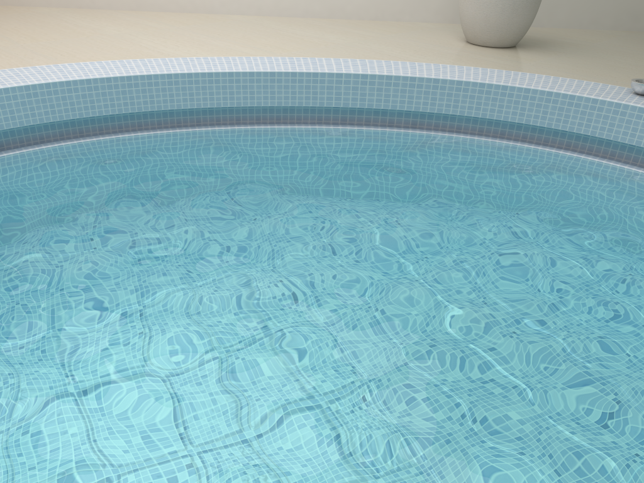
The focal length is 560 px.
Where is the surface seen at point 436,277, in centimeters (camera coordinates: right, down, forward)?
(41, 13, 202)

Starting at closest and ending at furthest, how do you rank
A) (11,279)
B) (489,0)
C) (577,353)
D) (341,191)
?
(577,353), (11,279), (341,191), (489,0)

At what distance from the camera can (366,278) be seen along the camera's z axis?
1991 mm

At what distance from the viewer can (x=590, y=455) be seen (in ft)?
4.47

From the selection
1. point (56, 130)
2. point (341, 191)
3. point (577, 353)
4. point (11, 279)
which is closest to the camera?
point (577, 353)

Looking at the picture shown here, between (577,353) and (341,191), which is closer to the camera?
(577,353)

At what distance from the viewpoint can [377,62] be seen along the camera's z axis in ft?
11.3

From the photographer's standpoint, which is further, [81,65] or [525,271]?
[81,65]

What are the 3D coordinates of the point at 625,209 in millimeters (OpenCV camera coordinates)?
(1397, -149, 2567)

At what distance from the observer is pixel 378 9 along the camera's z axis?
526 centimetres

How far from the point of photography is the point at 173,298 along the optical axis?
1842 millimetres

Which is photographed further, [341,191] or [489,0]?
[489,0]

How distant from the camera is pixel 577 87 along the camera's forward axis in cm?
310

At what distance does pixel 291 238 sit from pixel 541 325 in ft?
3.18

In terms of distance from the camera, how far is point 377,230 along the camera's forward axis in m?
2.30

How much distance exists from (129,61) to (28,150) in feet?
2.52

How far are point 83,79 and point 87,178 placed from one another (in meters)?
0.61

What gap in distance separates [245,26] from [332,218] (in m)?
3.06

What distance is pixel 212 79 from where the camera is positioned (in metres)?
3.12

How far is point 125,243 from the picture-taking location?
83.7 inches

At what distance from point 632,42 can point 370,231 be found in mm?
3980

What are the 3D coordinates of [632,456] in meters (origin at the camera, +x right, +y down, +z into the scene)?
(0.76, 0.53, 1.36)

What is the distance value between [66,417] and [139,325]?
14.7 inches
